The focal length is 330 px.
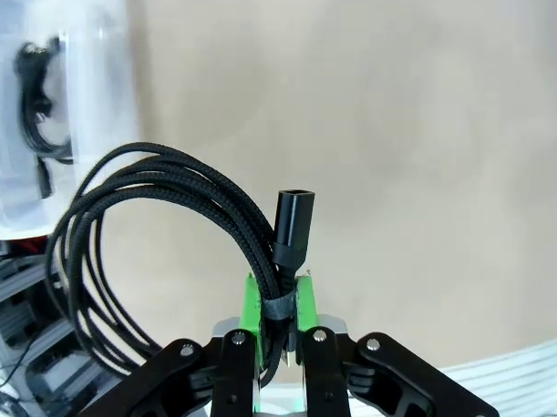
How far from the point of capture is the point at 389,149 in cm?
28.6

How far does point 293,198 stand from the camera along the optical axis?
0.123 meters

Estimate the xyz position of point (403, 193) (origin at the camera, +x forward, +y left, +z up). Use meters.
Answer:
(0.292, -0.116, 0.014)

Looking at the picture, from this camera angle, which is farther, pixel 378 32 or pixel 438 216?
pixel 438 216

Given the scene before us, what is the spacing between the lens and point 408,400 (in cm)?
8.3

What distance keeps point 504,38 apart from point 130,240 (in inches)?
18.17

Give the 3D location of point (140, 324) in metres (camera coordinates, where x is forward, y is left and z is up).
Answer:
(0.386, 0.179, -0.151)

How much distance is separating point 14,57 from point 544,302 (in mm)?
725

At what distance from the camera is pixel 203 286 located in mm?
354

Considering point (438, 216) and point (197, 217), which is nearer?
point (438, 216)

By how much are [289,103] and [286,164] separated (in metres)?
0.057

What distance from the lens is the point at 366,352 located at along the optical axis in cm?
9.7

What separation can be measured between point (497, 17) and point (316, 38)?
0.614 feet

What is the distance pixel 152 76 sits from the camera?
316 mm

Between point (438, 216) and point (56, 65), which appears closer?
point (438, 216)

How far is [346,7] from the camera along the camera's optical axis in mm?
265

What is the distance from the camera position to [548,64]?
0.755 ft
